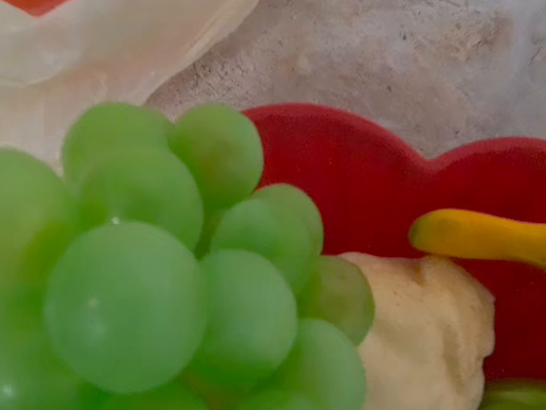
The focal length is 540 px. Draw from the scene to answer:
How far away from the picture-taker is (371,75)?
0.674 feet

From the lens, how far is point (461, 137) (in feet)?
0.677

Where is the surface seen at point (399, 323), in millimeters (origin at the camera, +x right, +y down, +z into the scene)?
(31, 28, 131)

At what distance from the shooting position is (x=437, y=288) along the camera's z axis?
0.460ft

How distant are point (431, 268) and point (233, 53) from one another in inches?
4.01

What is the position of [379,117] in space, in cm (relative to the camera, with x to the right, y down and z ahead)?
(3.8, -2.8, 20.4)

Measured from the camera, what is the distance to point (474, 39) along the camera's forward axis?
211 mm

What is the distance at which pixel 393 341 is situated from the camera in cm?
12.9

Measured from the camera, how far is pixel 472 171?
0.505 ft

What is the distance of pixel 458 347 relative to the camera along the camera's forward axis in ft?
0.429

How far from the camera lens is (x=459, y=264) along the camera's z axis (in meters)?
0.158

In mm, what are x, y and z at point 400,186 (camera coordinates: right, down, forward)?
(36, -3, 155)

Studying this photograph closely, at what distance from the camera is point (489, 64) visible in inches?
8.29
